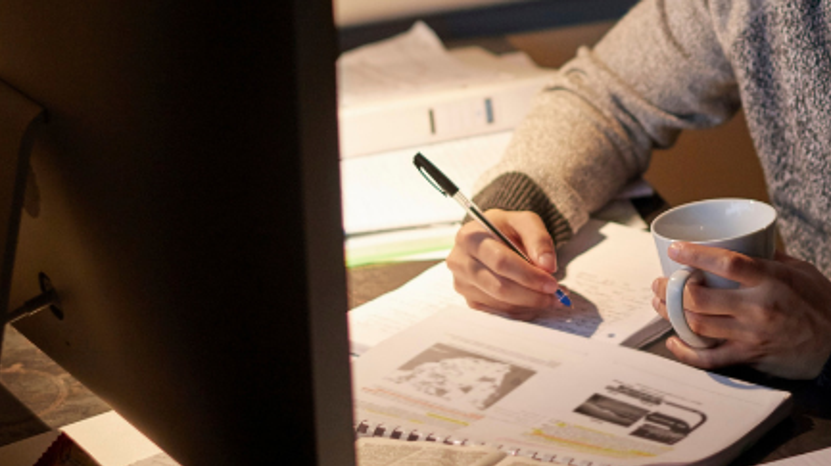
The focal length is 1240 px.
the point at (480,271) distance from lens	80.3 cm
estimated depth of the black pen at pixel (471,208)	81.7 cm
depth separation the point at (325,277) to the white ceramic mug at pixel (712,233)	35.3 cm
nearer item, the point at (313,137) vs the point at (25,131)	the point at (313,137)
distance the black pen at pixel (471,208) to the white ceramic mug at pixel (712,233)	16.2 cm
